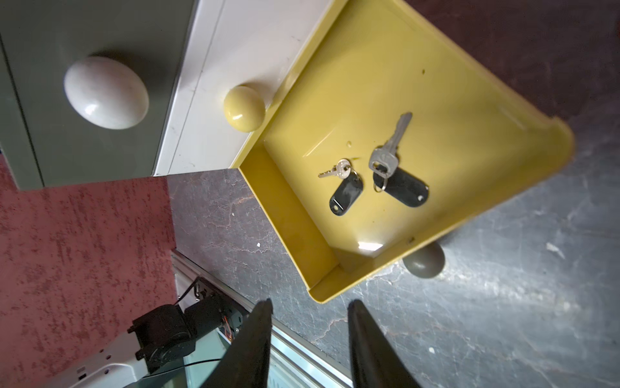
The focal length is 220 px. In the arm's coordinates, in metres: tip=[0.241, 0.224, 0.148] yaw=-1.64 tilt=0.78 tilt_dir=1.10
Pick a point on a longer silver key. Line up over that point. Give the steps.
Longer silver key: at (386, 158)
Where the gripper would land: (410, 229)
Offset right in the image ≈ -0.024 m
Offset up in the image ≈ 0.057 m
Image right, in the arm's axes = (cos(yaw), sin(yaw)) = (cos(-1.64), sin(-1.64)) = (-0.069, -0.998)
Image up, in the arm's axes = (-sin(yaw), cos(yaw)) = (0.998, -0.069)
Move = offset right × image right + offset up × image up = -0.024 × (-0.069, -0.998) + 0.057 × (0.998, -0.069) = (0.059, 0.020) m
Target = tip + move = (0.241, 0.224) + (0.059, 0.020) = (0.300, 0.244) m
Distance to move = √(0.059² + 0.020²) = 0.062 m
Lined up already (within 0.02 m)? 0.062 ≥ 0.02, so no
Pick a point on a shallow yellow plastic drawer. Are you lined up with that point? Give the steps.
Shallow yellow plastic drawer: at (436, 101)
Where the gripper would land: (410, 229)
Offset right in the image ≈ 0.011 m
Offset up in the image ≈ 0.099 m
Image right, in the arm's axes = (cos(yaw), sin(yaw)) = (cos(-1.64), sin(-1.64)) = (-0.069, -0.998)
Image up, in the arm's axes = (-sin(yaw), cos(yaw)) = (0.998, -0.069)
Move = offset right × image right + offset up × image up = 0.011 × (-0.069, -0.998) + 0.099 × (0.998, -0.069) = (0.098, -0.018) m
Target = tip + move = (0.241, 0.224) + (0.098, -0.018) = (0.339, 0.206) m
Distance to move = √(0.098² + (-0.018)²) = 0.100 m
Lined up (within 0.02 m)? 0.100 ≥ 0.02, so no
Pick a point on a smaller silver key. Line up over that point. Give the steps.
Smaller silver key: at (344, 169)
Where the gripper would land: (410, 229)
Offset right in the image ≈ -0.067 m
Offset up in the image ≈ 0.044 m
Image right, in the arm's axes = (cos(yaw), sin(yaw)) = (cos(-1.64), sin(-1.64)) = (-0.069, -0.998)
Image up, in the arm's axes = (-sin(yaw), cos(yaw)) = (0.998, -0.069)
Move = offset right × image right + offset up × image up = -0.067 × (-0.069, -0.998) + 0.044 × (0.998, -0.069) = (0.049, 0.064) m
Target = tip + move = (0.241, 0.224) + (0.049, 0.064) = (0.290, 0.288) m
Distance to move = √(0.049² + 0.064²) = 0.081 m
Lined up already (within 0.02 m)? 0.081 ≥ 0.02, so no
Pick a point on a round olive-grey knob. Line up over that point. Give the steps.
Round olive-grey knob: at (423, 265)
Where the gripper would land: (410, 229)
Offset right in the image ≈ 0.022 m
Offset up in the image ≈ -0.011 m
Image right, in the arm's axes = (cos(yaw), sin(yaw)) = (cos(-1.64), sin(-1.64)) = (-0.069, -0.998)
Image up, in the arm's axes = (-sin(yaw), cos(yaw)) = (0.998, -0.069)
Move = offset right × image right + offset up × image up = 0.022 × (-0.069, -0.998) + (-0.011) × (0.998, -0.069) = (-0.012, -0.021) m
Target = tip + move = (0.241, 0.224) + (-0.012, -0.021) = (0.229, 0.203) m
Distance to move = √((-0.012)² + (-0.021)²) = 0.024 m
Lined up already (within 0.02 m)? 0.024 ≥ 0.02, so no
